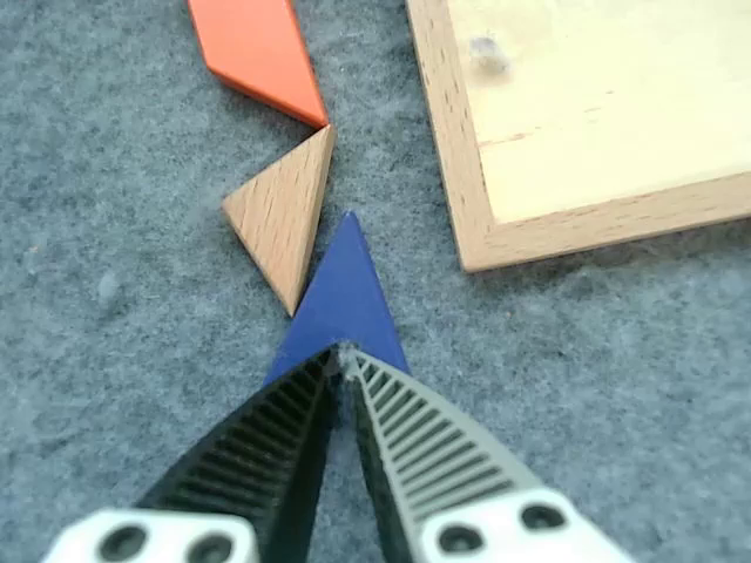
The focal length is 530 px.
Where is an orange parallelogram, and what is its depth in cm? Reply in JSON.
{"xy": [256, 53], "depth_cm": 13.4}
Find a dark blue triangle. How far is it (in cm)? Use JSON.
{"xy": [343, 299], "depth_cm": 12.8}
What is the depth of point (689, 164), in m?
0.126
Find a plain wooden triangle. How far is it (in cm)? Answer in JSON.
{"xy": [282, 217], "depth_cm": 13.1}
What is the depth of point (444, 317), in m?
0.134
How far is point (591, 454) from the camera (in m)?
0.127
